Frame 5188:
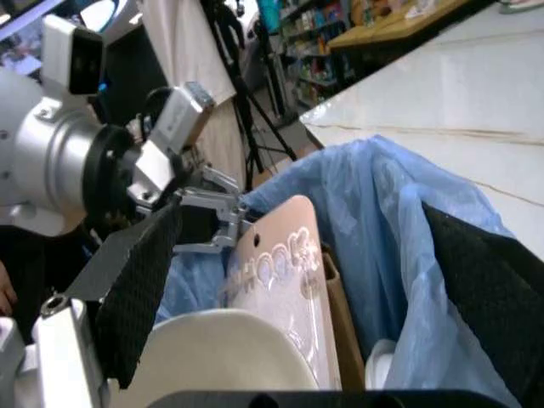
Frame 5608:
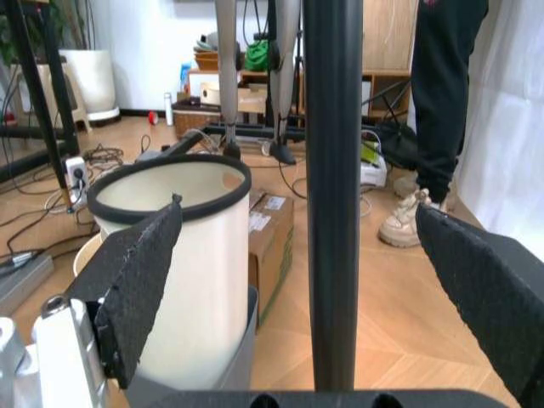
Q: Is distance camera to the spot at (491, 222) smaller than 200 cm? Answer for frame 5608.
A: yes
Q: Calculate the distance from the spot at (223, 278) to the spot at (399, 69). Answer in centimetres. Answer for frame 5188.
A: 71.9 cm
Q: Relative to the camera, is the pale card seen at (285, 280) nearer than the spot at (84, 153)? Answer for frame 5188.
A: yes
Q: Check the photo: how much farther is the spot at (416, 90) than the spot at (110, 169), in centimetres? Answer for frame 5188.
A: 36.9 cm
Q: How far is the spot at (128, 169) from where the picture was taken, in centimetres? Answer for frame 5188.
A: 21.4 cm
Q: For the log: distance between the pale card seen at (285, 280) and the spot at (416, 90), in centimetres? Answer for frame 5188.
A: 55.3 cm
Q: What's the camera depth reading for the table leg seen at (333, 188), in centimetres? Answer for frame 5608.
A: 22.6 cm
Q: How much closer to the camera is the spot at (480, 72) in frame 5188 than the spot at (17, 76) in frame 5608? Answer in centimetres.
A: 158.8 cm
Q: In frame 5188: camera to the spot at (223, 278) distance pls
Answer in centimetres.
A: 22.1 cm
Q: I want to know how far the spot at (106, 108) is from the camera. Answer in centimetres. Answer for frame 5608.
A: 251.7 cm
